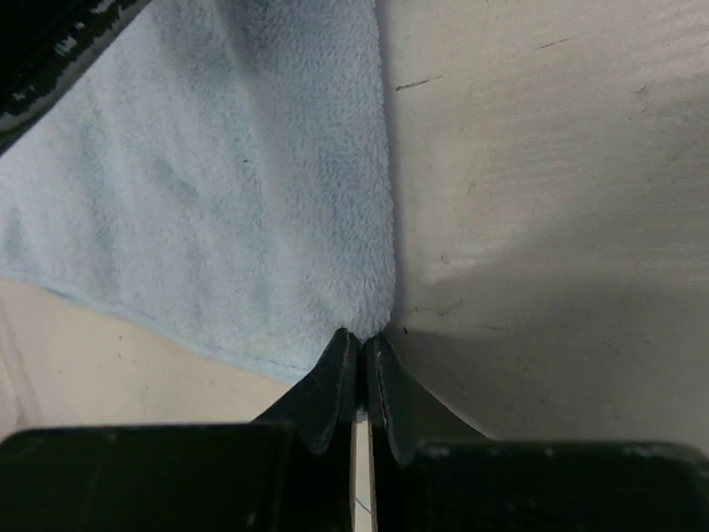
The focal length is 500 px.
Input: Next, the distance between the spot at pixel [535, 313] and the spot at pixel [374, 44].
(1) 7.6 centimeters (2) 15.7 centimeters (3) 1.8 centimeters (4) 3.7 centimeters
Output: 1
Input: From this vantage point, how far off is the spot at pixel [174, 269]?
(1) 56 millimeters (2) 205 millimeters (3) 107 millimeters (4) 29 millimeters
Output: 2
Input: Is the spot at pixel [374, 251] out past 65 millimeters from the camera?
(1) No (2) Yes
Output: 2
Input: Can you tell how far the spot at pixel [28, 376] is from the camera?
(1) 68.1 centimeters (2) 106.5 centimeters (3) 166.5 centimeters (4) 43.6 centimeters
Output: 4
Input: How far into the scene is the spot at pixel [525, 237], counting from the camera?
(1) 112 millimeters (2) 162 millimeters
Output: 1
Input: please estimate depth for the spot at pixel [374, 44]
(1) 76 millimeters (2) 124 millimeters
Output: 2
